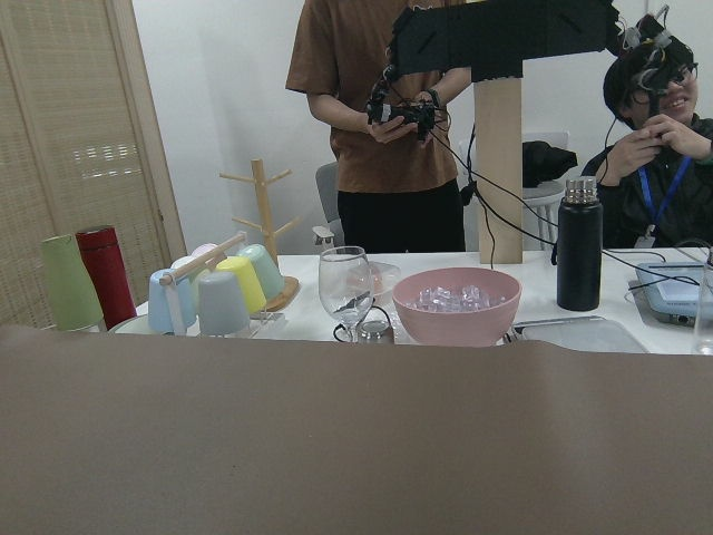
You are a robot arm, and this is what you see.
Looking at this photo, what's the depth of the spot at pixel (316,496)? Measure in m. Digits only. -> 0.406
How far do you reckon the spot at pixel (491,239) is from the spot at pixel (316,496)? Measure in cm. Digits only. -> 84.4
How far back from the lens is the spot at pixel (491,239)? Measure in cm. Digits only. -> 114.3
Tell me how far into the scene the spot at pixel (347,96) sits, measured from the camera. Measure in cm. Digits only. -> 147.1
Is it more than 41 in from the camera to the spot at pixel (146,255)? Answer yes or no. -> yes
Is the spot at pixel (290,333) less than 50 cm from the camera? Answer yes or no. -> no
